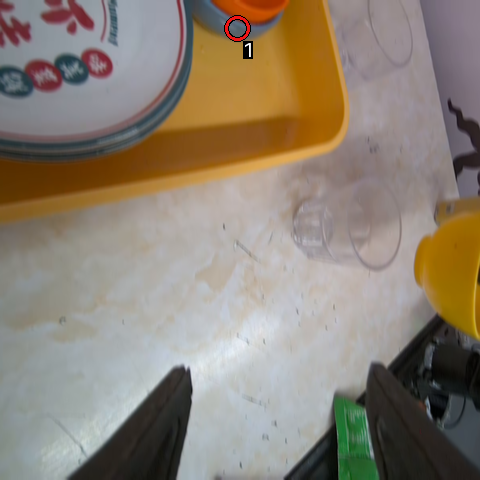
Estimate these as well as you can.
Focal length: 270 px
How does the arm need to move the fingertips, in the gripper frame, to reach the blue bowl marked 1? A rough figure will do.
The blue bowl marked 1 is 3 cm left, 13 cm up and 23 cm forward.

